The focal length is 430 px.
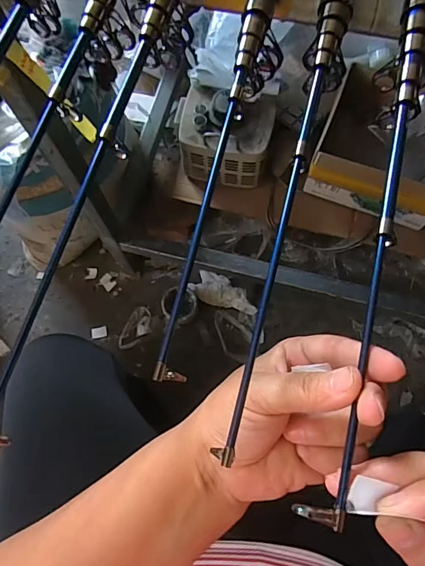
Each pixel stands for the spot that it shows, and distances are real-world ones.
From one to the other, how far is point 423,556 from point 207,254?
2.423 ft

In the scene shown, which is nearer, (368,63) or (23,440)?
(23,440)

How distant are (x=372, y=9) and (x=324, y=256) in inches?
32.21

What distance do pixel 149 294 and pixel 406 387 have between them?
625mm

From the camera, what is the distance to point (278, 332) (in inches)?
40.34

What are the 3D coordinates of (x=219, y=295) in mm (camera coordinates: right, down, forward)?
(16, 30, 1027)

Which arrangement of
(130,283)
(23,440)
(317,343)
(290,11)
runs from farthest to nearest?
(130,283) > (23,440) > (290,11) > (317,343)

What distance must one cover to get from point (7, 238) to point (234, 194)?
0.59 m

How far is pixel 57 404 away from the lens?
1.647 ft

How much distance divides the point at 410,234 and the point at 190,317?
1.833 ft

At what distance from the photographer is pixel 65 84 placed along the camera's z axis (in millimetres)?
243

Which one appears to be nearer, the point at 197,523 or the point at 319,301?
the point at 197,523

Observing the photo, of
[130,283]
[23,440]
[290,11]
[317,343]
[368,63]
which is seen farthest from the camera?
[130,283]

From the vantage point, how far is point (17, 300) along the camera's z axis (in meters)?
1.05

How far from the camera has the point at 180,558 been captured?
0.23 meters

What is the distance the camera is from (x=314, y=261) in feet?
3.47

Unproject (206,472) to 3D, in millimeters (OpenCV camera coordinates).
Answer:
(-3, 103, 232)

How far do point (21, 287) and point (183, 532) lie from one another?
0.95 meters

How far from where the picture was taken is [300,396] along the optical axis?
197mm

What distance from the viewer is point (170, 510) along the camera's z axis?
0.23 m

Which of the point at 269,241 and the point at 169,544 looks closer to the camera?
the point at 169,544

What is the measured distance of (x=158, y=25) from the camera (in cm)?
24.8

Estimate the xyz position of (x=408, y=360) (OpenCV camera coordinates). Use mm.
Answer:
(453, 179, 989)
